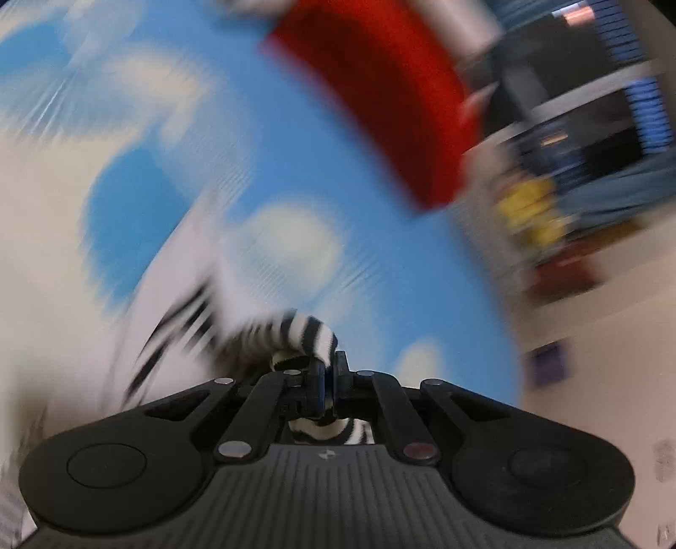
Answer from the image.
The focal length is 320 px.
Give the depth of the surface at (x=581, y=376) relative to the camera. Use a full sentence.
=> In camera coordinates, the surface at (x=581, y=376) has a depth of 1.090m.
From the surface at (x=581, y=376), how far is the surface at (x=354, y=333)? Use a full sentence.
=> Between the surface at (x=581, y=376) and the surface at (x=354, y=333), the distance is 1.409m.
So how far away from us is the surface at (x=324, y=172) in this picture? Use a full sentence.
=> In camera coordinates, the surface at (x=324, y=172) has a depth of 0.492m.
Answer this for the image: the surface at (x=396, y=180) closer to the camera than the surface at (x=354, y=333)?
=> nope
